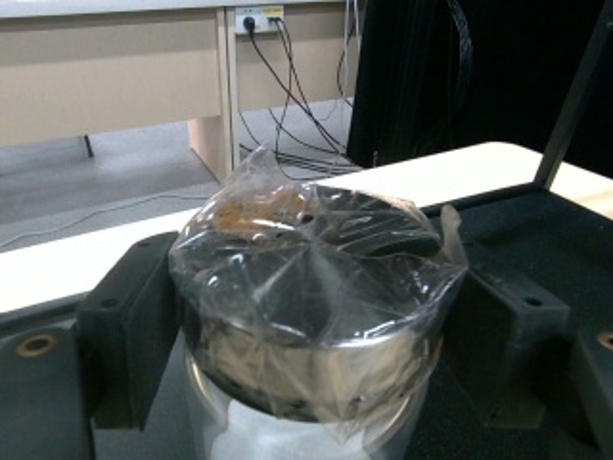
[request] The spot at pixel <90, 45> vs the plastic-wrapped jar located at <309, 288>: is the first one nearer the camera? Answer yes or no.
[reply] no
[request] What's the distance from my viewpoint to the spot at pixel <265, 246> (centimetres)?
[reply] approximately 8.4 cm
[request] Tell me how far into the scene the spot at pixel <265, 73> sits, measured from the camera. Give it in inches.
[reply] approximately 58.5 in
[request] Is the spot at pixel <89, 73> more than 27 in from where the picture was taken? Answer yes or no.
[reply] yes
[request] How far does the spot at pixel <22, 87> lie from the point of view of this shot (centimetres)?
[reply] approximately 112.1 cm
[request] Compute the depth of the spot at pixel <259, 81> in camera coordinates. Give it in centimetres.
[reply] approximately 148.9 cm
